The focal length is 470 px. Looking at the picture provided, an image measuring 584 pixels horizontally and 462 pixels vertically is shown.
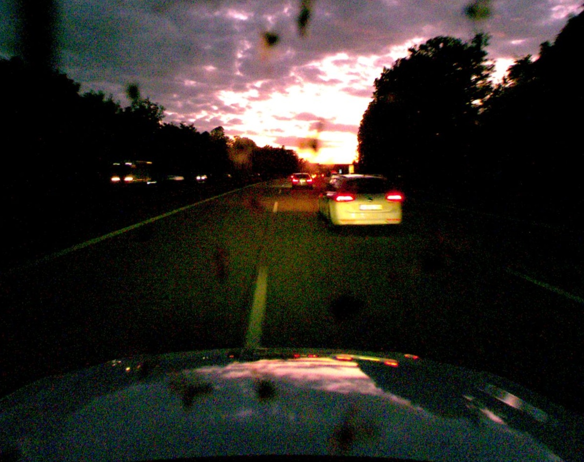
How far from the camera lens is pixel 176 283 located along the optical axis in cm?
645

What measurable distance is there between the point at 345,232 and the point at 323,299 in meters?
5.22

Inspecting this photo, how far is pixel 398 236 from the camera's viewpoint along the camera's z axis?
11.1 meters

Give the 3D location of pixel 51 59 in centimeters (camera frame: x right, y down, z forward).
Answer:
(-637, -443, 1165)

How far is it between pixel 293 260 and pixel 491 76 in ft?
269

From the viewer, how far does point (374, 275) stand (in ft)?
23.0

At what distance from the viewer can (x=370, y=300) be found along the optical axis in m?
5.64

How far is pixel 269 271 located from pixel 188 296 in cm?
170

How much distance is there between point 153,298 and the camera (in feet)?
18.7

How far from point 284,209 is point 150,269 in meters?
12.1

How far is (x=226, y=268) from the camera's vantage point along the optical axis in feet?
24.7

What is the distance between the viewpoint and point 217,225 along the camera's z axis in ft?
44.7

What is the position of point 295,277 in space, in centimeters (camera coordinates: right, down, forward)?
(4, 64, 683)

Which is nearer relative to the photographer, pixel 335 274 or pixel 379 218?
pixel 335 274

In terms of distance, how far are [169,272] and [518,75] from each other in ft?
258

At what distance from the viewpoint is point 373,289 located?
6160 mm

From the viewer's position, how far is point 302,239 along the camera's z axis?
10.6 m

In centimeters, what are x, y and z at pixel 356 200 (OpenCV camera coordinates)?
(138, -64, 1025)

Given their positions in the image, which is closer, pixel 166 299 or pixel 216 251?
pixel 166 299

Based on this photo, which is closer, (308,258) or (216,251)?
(308,258)

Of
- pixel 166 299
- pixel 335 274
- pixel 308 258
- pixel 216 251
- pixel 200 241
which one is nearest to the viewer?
pixel 166 299

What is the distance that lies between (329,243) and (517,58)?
251 feet

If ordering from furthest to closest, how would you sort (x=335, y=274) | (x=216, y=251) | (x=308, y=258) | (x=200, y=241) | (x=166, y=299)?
(x=200, y=241) > (x=216, y=251) > (x=308, y=258) > (x=335, y=274) > (x=166, y=299)
